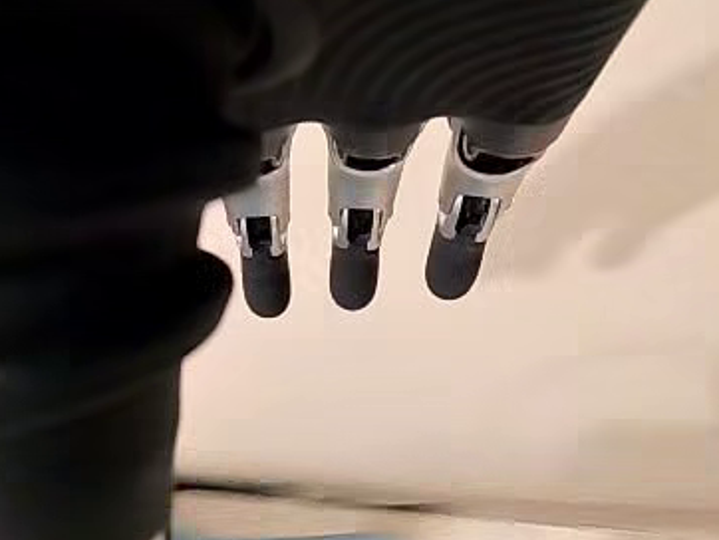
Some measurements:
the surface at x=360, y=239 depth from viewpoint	0.16 meters
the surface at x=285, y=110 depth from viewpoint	0.08 meters
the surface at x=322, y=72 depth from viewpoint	0.07 meters
